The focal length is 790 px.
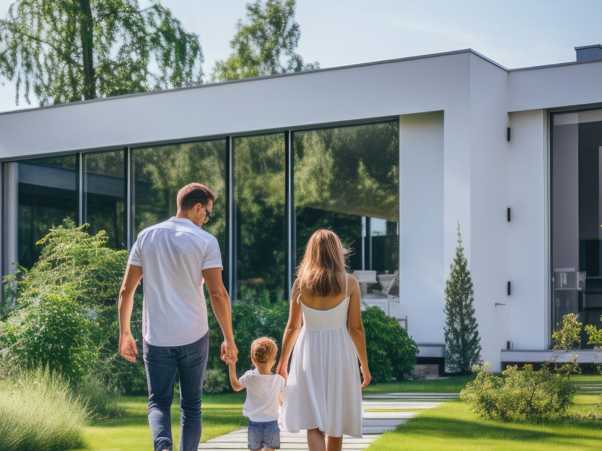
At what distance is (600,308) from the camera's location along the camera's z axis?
15.0 meters

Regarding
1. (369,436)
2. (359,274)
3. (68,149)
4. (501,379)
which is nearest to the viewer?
(369,436)

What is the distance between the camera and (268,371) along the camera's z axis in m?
4.65

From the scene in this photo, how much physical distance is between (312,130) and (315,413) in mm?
10694

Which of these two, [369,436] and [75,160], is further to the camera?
[75,160]

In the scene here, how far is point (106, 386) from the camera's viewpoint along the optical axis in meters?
9.58

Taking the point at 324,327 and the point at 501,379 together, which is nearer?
the point at 324,327

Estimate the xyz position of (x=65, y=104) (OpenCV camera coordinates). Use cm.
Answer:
(-500, -257, 1651)

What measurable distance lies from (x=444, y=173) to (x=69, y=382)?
756 cm

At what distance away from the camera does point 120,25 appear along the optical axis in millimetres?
25512

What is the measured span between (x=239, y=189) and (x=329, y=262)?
35.2ft

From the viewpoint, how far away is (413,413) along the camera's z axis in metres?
8.10

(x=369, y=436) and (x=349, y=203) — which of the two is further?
(x=349, y=203)

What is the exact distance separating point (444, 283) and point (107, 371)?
5.88 m

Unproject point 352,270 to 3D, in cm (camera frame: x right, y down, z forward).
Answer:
(89, 79, 1398)

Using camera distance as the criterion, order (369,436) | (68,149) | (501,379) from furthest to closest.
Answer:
(68,149)
(501,379)
(369,436)

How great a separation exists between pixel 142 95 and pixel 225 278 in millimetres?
4247

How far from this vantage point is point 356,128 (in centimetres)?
1435

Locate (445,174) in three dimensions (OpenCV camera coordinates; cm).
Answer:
(234, -83, 1319)

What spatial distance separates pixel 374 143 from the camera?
1417cm

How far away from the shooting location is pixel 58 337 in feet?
25.8

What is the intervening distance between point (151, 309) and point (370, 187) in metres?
9.73

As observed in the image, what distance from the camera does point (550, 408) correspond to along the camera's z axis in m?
7.48
